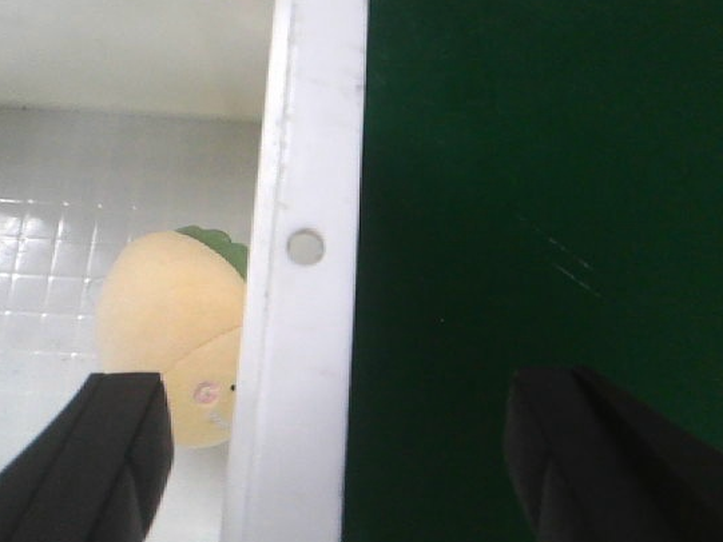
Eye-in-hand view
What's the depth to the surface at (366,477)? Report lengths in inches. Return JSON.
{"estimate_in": 13.3}
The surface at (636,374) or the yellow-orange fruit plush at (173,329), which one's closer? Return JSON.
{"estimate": "yellow-orange fruit plush at (173,329)"}
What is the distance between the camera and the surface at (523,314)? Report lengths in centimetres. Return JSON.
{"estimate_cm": 30.6}
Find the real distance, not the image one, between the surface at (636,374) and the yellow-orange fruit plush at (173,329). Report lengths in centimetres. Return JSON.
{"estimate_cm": 20.2}
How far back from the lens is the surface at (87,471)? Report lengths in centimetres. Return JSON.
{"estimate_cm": 8.2}
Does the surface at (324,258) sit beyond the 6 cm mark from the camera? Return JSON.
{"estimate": true}
